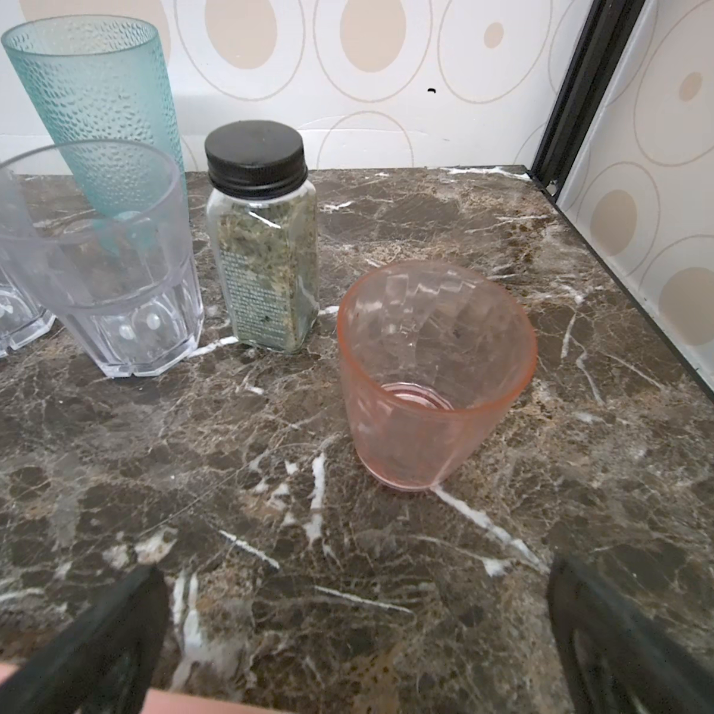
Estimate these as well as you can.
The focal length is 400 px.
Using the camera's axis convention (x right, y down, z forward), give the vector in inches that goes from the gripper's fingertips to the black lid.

[-1.7, -5.1, 2.8]

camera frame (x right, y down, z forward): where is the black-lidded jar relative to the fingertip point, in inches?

[-1.6, -4.4, 3.0]

